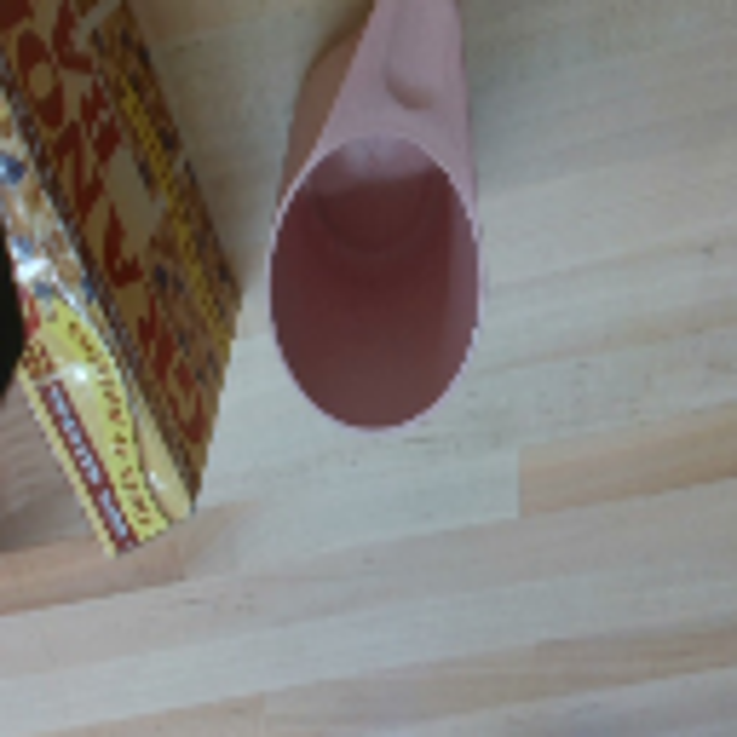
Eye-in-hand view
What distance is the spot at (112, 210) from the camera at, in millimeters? 254
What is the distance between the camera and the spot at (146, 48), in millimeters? 307
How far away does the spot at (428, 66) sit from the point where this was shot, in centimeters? 27.0
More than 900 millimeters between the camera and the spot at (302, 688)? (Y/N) N.
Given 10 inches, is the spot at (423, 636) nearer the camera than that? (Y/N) N.
